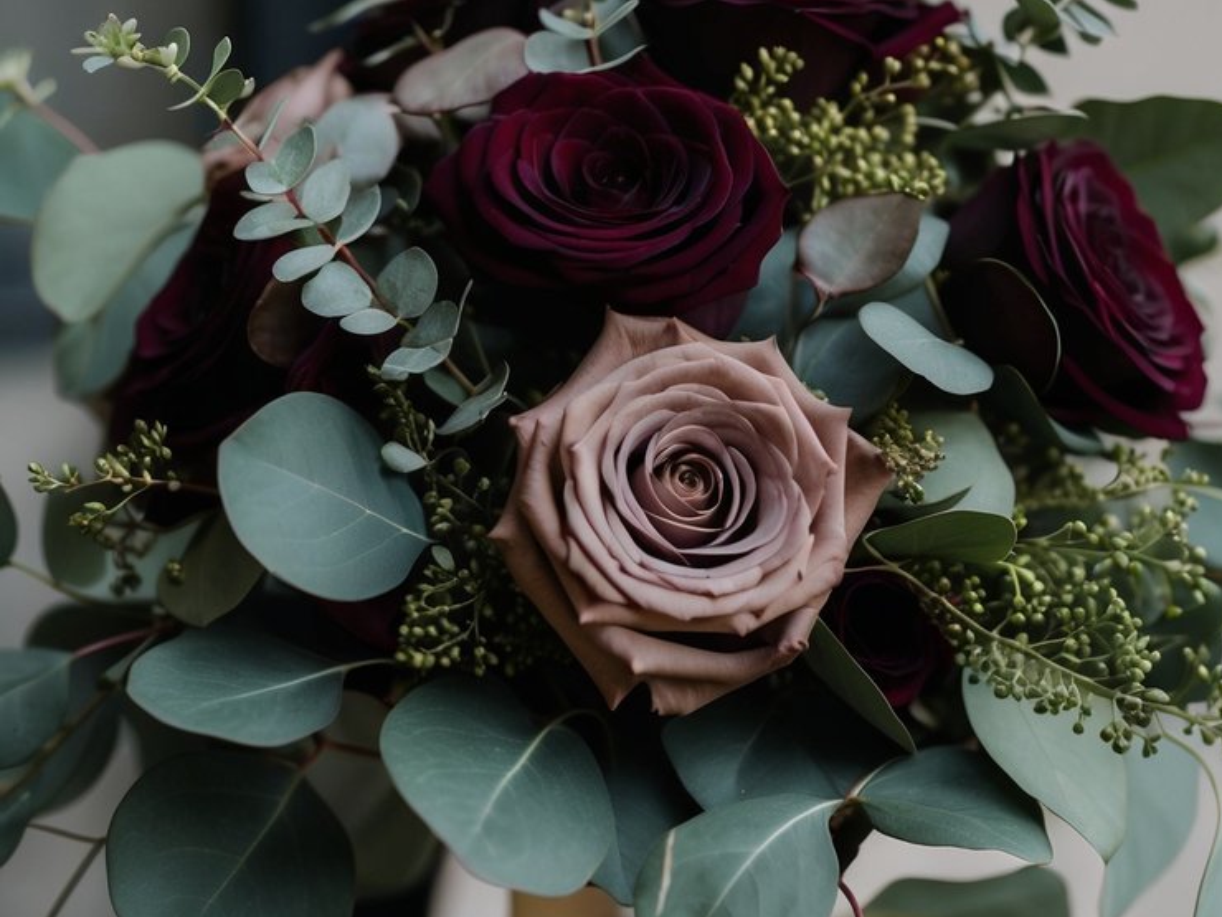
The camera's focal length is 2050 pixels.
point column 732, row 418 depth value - 0.473 m
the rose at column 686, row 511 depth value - 0.468 m
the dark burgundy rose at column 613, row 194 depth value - 0.493 m
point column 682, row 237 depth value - 0.476 m
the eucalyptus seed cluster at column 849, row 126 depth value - 0.563 m
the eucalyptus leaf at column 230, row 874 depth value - 0.499 m
